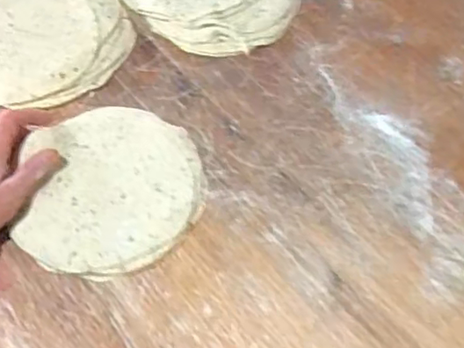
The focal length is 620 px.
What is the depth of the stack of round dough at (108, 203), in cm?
54.5
